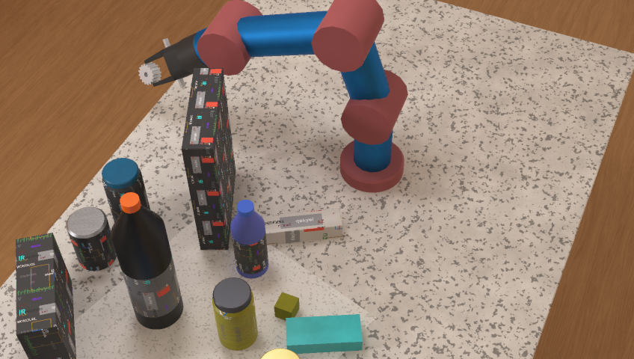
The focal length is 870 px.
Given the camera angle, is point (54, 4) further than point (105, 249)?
Yes

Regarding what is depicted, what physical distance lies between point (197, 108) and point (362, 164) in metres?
0.387

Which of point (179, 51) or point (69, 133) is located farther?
point (69, 133)

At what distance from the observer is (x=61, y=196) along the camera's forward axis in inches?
107.79

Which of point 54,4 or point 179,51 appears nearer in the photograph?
point 179,51

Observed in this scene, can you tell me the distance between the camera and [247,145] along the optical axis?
73.52 inches

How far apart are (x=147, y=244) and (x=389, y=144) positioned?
1.841 feet

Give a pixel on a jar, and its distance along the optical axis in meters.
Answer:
(235,313), 1.449 meters

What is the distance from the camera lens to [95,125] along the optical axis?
2.943 m

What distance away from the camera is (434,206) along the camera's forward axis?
1.750 meters

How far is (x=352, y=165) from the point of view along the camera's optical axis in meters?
1.778

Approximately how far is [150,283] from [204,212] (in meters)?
0.191

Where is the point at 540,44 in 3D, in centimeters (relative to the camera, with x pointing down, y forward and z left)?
(-32.0, 207.2, -53.1)

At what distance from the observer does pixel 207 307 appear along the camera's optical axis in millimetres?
1598

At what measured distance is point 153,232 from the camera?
55.04 inches

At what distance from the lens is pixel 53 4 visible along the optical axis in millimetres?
3381

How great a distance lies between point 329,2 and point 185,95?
1.536 ft

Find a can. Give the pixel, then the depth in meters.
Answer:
(91, 238), 1.580 meters

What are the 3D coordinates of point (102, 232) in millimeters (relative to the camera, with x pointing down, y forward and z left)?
(96, 1590, 390)
